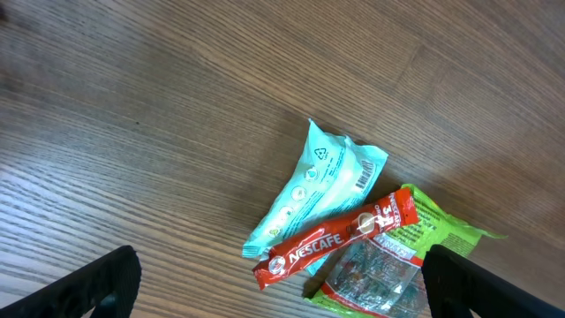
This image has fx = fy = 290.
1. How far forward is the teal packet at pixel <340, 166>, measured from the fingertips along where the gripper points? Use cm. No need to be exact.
Something like 13 cm.
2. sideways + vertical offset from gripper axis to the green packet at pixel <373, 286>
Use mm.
It's 92 mm right and 169 mm down in the gripper's frame.
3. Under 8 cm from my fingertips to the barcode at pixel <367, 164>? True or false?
false
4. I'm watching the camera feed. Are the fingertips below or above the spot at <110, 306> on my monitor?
In the camera image, the fingertips are above the spot at <110, 306>.
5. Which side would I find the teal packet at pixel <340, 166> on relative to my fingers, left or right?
right
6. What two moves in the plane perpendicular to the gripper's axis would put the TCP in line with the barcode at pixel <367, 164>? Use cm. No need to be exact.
To line the gripper up with the barcode at pixel <367, 164> in its own frame, it should move 7 cm right and 4 cm down.
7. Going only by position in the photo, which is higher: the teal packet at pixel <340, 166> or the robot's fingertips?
In the photo, the teal packet at pixel <340, 166> appears higher than the robot's fingertips.
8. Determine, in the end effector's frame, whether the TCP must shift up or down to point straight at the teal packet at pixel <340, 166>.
For pointing at the teal packet at pixel <340, 166>, the required vertical shift in gripper coordinates is down.
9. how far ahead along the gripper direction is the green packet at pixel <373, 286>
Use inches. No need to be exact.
Approx. 5 in.
